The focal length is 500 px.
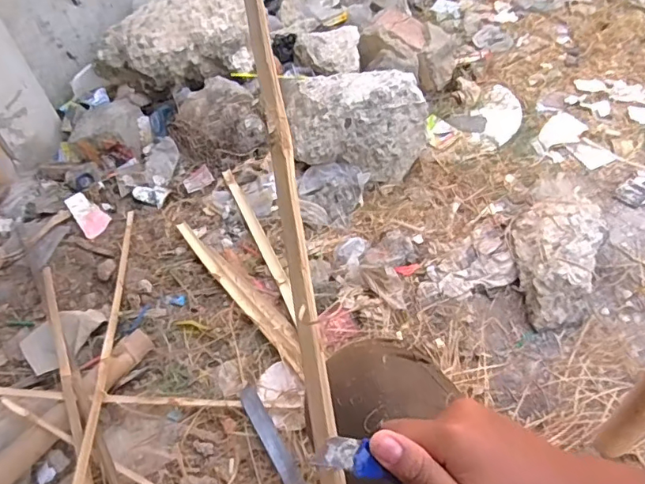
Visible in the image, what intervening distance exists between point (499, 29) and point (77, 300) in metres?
1.420

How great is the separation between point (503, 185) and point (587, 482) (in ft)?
3.215

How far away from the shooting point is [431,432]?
0.305m

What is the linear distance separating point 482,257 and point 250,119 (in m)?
0.654

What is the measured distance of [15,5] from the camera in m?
1.271

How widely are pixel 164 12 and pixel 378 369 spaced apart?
1.243 m

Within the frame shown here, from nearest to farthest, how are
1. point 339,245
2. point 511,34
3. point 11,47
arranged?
point 339,245 → point 11,47 → point 511,34

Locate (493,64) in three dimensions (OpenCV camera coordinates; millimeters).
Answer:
(501, -519, 1475)

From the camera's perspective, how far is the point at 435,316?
98.2 centimetres

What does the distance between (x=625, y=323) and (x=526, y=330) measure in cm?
17.8

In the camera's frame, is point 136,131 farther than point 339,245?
Yes

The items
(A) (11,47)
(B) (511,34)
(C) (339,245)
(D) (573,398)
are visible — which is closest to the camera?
(D) (573,398)

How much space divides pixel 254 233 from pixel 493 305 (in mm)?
533

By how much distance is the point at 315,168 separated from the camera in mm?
1215

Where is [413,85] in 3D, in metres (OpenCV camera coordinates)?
(0.202, -0.345, 1.113)

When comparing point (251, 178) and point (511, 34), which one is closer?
point (251, 178)

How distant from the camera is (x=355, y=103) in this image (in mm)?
1108

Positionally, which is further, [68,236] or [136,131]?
[136,131]

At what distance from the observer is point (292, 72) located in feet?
4.573

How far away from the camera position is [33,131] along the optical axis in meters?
1.352

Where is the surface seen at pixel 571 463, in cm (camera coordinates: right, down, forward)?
(14.9, 13.3, 30.3)

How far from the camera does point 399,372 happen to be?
437 millimetres

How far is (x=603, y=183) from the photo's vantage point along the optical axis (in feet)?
3.849
